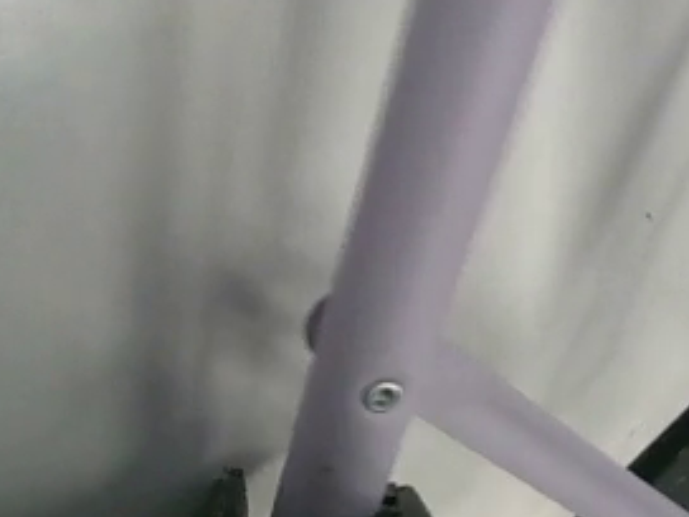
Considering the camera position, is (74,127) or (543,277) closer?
(74,127)

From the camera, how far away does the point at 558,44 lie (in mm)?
168

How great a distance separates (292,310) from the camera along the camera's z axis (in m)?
0.143

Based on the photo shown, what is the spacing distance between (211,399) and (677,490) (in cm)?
28.8

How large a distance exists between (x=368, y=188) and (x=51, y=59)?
0.036 meters

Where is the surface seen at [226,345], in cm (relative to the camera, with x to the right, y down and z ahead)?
(-1.6, 1.2, 13.5)

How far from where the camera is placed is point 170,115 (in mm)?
112

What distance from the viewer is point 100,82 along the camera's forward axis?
10.4 cm

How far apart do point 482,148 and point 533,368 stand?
0.382ft

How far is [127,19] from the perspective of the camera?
4.07 inches

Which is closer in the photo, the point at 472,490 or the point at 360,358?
the point at 360,358

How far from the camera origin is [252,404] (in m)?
0.145

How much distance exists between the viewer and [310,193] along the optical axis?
136mm

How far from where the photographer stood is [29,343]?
0.359 feet

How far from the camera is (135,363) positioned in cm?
12.3

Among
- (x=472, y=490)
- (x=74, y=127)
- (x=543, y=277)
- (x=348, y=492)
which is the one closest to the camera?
(x=74, y=127)

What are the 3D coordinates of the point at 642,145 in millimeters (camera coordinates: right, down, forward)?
(62, -23, 210)

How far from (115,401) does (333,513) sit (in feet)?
0.103

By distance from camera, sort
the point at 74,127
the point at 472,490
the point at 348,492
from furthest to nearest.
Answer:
1. the point at 472,490
2. the point at 348,492
3. the point at 74,127

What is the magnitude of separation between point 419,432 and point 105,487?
0.251 ft

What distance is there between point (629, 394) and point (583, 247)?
0.272ft

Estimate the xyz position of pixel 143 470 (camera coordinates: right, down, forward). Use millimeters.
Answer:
(-27, 29, 132)
